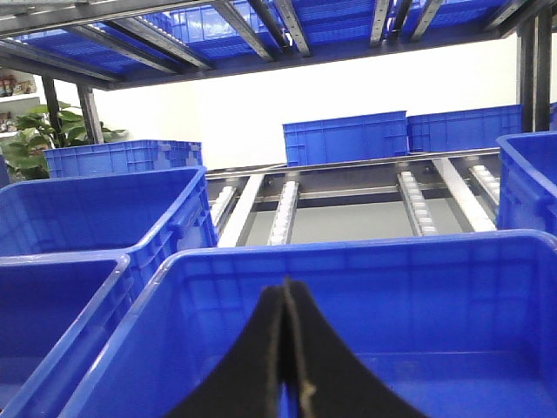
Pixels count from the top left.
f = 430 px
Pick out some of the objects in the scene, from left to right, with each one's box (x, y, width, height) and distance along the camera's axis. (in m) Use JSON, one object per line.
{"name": "blue plastic bin", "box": [0, 253, 142, 165], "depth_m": 0.583}
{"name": "blue plastic bin", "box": [0, 166, 217, 116], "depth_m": 0.896}
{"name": "metal shelving rack", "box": [0, 0, 557, 246], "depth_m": 1.570}
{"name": "blue plastic bin", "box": [44, 140, 159, 39], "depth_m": 1.611}
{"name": "blue plastic bin", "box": [62, 231, 495, 187], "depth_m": 0.508}
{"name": "blue plastic bin", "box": [283, 111, 126, 55], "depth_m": 1.507}
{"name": "blue plastic bin", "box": [408, 105, 114, 47], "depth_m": 1.814}
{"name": "blue plastic bin", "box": [497, 131, 60, 104], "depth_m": 0.606}

